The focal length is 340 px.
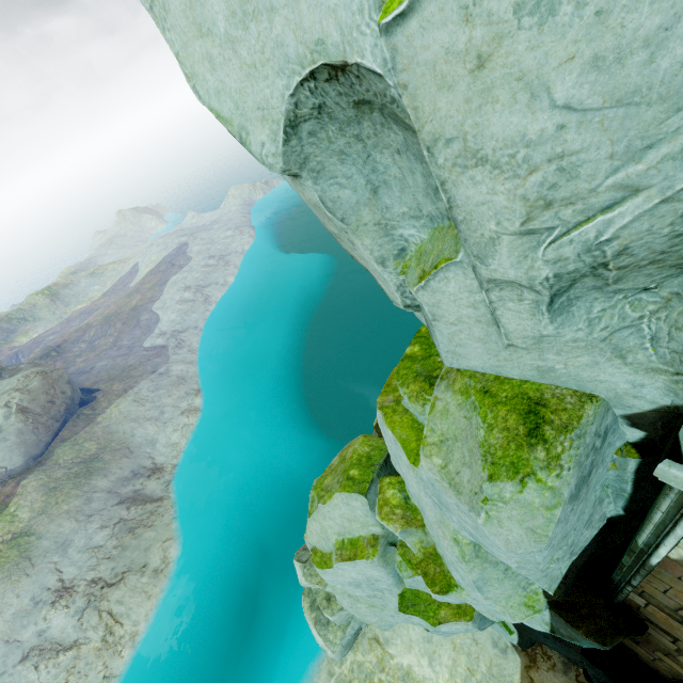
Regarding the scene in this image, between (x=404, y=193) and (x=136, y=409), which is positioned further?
(x=136, y=409)

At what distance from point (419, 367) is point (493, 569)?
342cm

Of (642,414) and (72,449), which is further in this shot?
(72,449)

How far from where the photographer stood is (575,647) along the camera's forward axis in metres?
8.74

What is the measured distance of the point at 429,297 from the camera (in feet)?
10.7

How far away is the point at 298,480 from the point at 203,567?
24.4ft

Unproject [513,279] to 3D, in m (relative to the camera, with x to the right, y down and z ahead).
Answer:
(1.11, -0.40, 2.19)

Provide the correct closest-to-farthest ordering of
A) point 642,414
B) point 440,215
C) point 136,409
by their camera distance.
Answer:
point 440,215
point 642,414
point 136,409

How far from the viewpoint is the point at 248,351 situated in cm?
3459

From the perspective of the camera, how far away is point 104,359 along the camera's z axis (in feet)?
116

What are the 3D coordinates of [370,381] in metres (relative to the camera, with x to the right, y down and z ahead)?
(3.19, 4.35, 37.16)

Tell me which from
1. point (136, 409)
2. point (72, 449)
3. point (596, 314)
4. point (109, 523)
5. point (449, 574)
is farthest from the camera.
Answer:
point (136, 409)

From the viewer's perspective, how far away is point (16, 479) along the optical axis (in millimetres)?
22141

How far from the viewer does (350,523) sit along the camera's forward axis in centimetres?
998

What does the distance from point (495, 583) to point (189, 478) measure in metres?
24.7

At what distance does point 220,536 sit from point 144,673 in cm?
682

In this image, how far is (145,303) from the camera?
136 ft

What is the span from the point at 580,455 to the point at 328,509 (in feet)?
27.9

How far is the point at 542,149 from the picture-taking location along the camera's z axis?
1.50 m

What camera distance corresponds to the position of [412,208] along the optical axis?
2.99 meters

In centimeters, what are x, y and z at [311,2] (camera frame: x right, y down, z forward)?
(-16, -174, 176)

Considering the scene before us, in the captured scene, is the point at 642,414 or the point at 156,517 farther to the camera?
the point at 156,517

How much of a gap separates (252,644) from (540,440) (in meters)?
23.5
